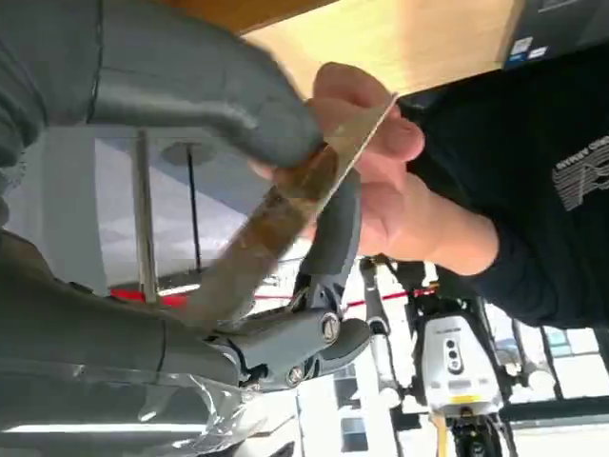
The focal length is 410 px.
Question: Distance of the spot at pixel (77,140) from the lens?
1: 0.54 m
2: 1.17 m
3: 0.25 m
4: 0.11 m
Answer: 2

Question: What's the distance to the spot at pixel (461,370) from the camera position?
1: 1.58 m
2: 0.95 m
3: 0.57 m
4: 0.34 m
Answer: 1

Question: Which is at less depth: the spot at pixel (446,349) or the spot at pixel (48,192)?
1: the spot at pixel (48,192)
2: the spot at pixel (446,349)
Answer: 1

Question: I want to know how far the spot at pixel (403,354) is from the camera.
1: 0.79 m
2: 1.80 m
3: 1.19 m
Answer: 2

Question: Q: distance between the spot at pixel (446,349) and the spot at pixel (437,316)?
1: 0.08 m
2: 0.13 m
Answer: 2

